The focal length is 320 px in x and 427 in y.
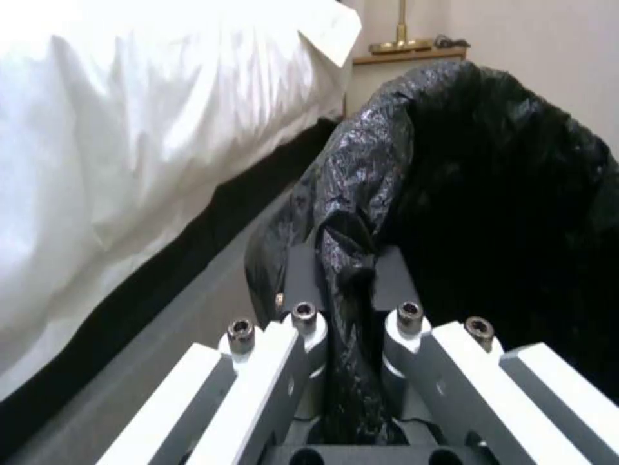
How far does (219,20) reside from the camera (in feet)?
1.785

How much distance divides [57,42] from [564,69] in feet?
4.797

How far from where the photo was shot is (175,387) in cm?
7.9

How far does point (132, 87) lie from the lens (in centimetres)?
35.9

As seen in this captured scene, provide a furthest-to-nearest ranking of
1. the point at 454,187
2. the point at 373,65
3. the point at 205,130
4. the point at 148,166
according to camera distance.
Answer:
the point at 373,65, the point at 205,130, the point at 148,166, the point at 454,187

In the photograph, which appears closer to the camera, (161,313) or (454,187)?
(454,187)

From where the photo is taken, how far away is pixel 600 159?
0.172 meters

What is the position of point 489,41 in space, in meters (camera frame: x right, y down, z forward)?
(0.676, -0.554, 1.194)

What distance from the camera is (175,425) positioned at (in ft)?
0.235

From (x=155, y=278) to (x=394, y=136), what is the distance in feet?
1.400

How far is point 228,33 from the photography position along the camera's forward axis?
0.560 metres

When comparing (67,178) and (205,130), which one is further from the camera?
(205,130)

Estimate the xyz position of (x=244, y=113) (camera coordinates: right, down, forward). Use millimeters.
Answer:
(-118, -161, 558)

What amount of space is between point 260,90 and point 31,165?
0.418 metres

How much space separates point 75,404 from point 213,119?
32.5cm

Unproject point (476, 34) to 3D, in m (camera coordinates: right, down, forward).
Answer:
(0.632, -0.577, 1.204)

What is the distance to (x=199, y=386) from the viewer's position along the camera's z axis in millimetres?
79

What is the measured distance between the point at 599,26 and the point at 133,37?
142.8 cm

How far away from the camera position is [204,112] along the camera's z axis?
462mm

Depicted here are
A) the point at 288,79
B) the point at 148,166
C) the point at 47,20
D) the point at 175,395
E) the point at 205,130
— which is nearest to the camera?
the point at 175,395

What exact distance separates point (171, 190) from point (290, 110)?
0.403 m

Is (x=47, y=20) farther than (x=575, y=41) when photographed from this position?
No

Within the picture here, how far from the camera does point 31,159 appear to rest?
0.262 metres
